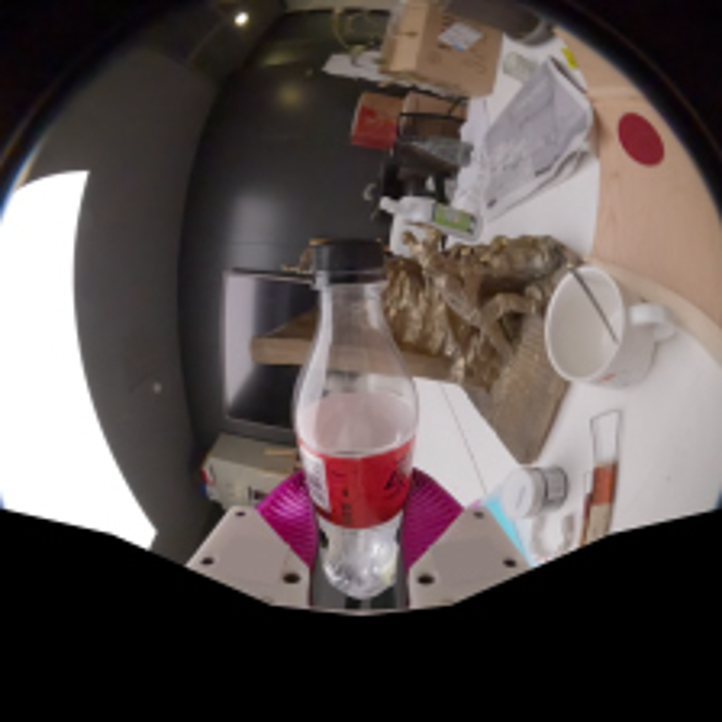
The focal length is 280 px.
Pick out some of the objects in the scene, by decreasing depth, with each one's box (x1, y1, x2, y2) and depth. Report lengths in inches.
- cardboard box: [203, 435, 297, 509], 100.3 in
- bronze sculpture: [384, 229, 580, 390], 11.7 in
- small white jar: [500, 467, 567, 519], 8.6 in

